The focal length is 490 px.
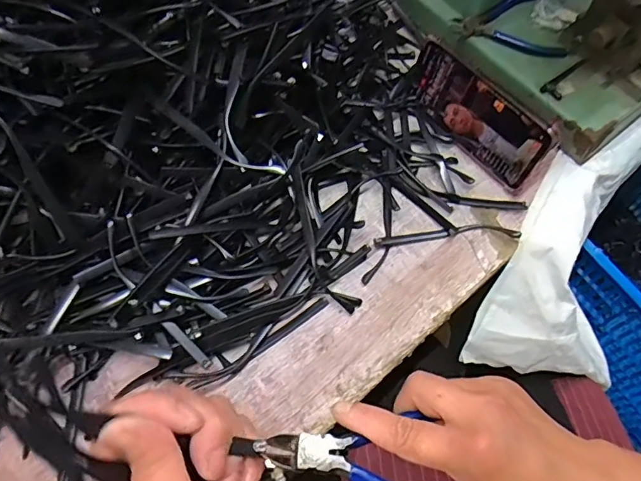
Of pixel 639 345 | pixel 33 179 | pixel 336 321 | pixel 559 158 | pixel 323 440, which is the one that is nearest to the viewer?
pixel 323 440

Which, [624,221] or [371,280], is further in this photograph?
[624,221]

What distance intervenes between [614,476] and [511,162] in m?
0.30

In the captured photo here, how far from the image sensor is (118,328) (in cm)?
39.9

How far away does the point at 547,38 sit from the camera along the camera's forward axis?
514 mm

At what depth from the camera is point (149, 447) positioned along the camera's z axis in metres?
0.21

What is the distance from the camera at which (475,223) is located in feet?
1.54

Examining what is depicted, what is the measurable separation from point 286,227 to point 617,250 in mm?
1106

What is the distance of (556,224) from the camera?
45.9cm

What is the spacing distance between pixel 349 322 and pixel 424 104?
24.3 cm

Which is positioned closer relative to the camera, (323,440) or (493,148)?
(323,440)

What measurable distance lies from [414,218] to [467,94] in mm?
132

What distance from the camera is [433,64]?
18.81 inches

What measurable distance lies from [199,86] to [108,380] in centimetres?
24.5

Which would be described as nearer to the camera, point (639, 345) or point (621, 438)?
point (621, 438)

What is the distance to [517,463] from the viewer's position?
231 mm

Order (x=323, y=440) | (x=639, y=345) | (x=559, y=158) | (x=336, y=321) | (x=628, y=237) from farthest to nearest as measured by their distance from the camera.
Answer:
1. (x=628, y=237)
2. (x=639, y=345)
3. (x=559, y=158)
4. (x=336, y=321)
5. (x=323, y=440)

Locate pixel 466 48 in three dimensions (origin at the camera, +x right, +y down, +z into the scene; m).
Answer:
(0.162, -0.213, 0.525)

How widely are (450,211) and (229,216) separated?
20.7cm

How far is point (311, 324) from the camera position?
16.76 inches

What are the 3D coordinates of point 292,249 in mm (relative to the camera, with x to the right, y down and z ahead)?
(-23, 7, 436)

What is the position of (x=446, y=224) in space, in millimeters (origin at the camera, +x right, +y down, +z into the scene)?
(121, -15, 458)

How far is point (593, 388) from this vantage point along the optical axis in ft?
1.68
